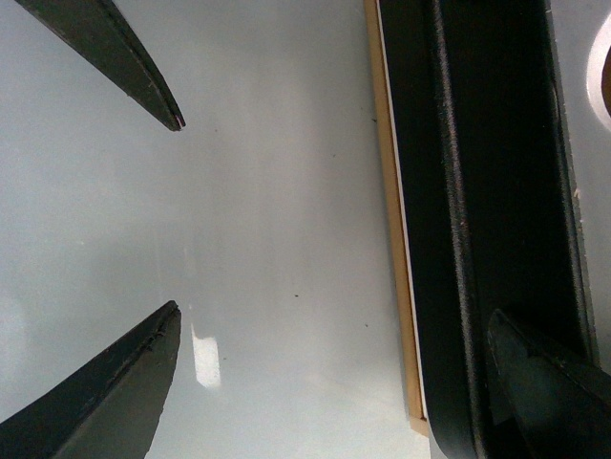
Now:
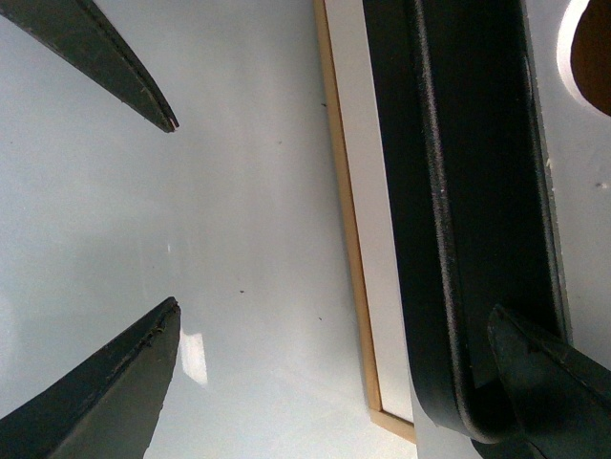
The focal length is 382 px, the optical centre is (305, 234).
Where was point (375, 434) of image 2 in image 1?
[413, 442]
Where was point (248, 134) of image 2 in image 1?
[304, 145]
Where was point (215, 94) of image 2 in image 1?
[275, 107]
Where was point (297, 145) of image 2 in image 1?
[348, 157]
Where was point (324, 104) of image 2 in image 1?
[373, 118]
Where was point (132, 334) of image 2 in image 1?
on the gripper
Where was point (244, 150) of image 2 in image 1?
[300, 161]
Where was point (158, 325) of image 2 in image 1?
on the gripper
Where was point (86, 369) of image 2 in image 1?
on the gripper
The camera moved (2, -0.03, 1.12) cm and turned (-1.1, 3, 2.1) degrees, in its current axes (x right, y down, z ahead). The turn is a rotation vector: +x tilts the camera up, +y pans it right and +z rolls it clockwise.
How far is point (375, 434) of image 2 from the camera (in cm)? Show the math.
Same point in image 1: (413, 442)
Lens distortion: small
With the camera's turn undone = (413, 442) rotated by (1.1, -3, -2.1) degrees = (398, 426)
Disparity in x = 398 − 375 = 23 px
Pixels from centre = 398 − 305 = 93 px
Depth = (focal length × move right − pixels from centre × move ahead) / disparity = (382 × 2 − 93 × 1.12) / 23 = (764 − 104.16) / 23 = 659.84 / 23 = 28.7 cm
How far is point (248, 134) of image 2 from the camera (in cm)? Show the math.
Same point in image 1: (304, 145)
Lens distortion: small
With the camera's turn undone = (304, 145) rotated by (1.1, -3, -2.1) degrees = (281, 138)
Disparity in x = 281 − 248 = 33 px
Pixels from centre = 281 − 305 = -24 px
Depth = (focal length × move right − pixels from centre × move ahead) / disparity = (382 × 2 − (-24) × 1.12) / 33 = (764 − (-26.88)) / 33 = 790.88 / 33 = 24.0 cm
